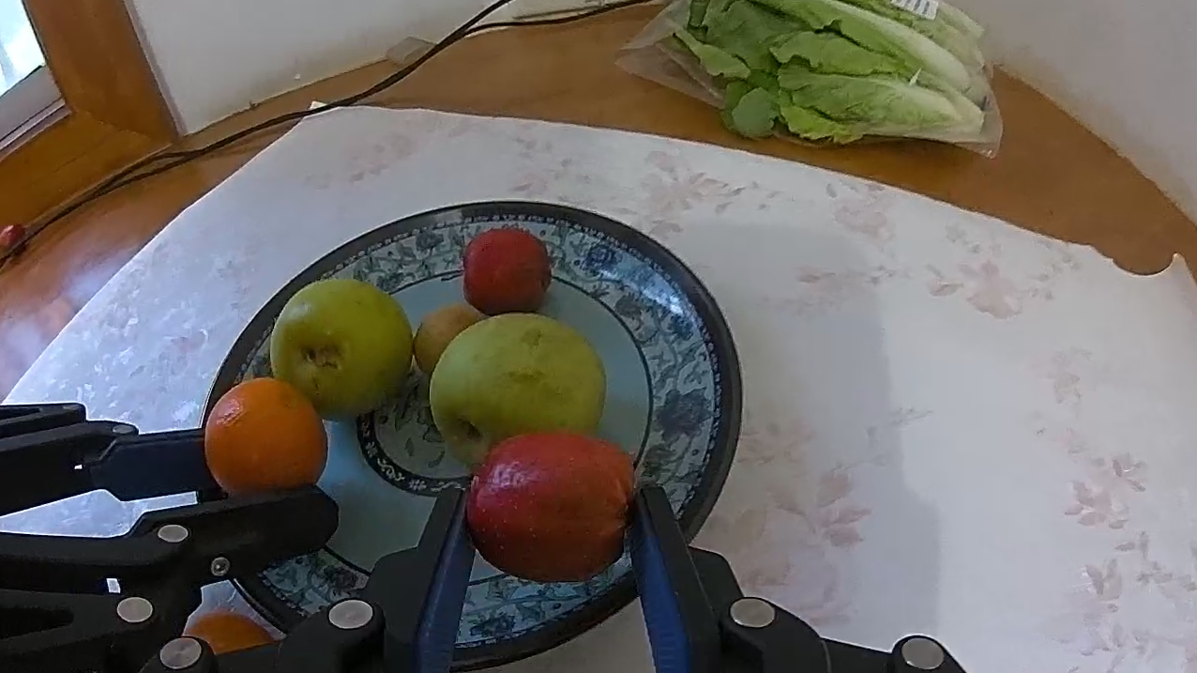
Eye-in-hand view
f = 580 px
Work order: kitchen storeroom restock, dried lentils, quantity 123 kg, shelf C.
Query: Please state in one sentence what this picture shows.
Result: The picture shows black robotic grippers holding fruit over a patterned plate on a table, with bagged leafy greens in the background.
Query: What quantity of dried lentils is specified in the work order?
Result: 123 kg
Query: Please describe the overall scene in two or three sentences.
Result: A round plate with a dark rim and a floral pattern holds several pieces of fruit on a pale, flower-printed table covering. Black grippers in the foreground hold a red fruit and an orange one. Behind the plate, a clear bag of leafy green vegetables and dark cables lie on a wooden surface near a white wall.
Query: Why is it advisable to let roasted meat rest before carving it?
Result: Resting helps the meat retain its juices when it is carved.
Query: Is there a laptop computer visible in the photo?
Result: No, there is not.
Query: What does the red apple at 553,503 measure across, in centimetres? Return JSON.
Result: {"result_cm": 3.2}
